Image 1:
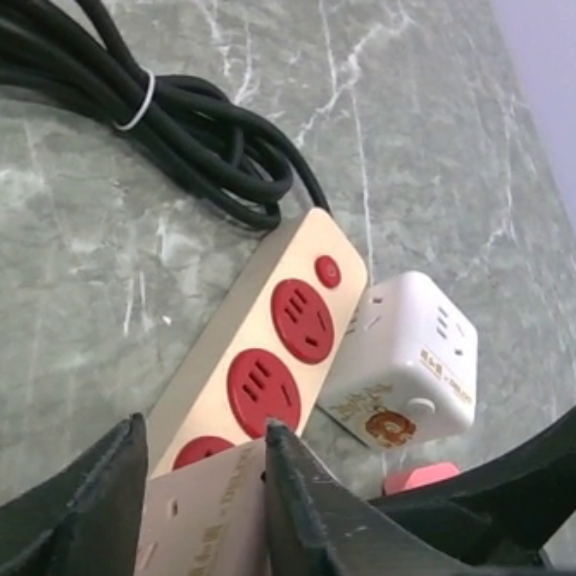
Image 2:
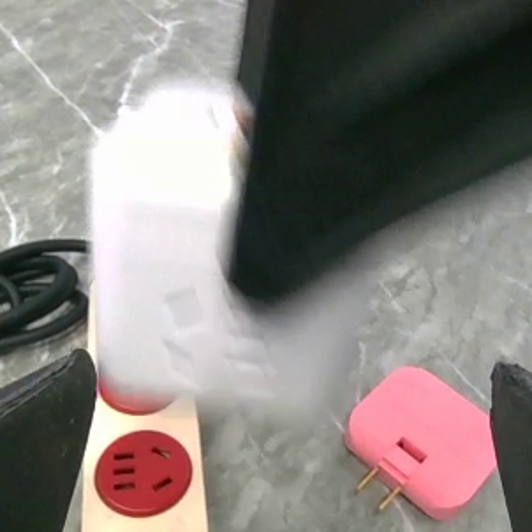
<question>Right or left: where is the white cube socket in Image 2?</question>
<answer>Left.</answer>
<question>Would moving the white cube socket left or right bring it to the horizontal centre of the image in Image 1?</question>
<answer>Left.</answer>
